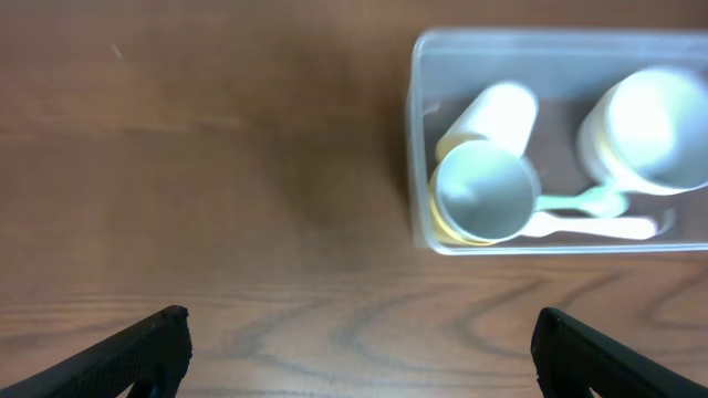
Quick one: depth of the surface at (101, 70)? Around 38.1 cm.
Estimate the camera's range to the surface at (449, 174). Around 29.2 cm.
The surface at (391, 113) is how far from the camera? Around 38.9 cm.
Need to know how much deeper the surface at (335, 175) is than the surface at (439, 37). Around 7.3 cm.
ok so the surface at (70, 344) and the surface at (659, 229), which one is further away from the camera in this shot The surface at (659, 229).
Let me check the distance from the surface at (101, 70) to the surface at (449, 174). Around 37.9 cm.
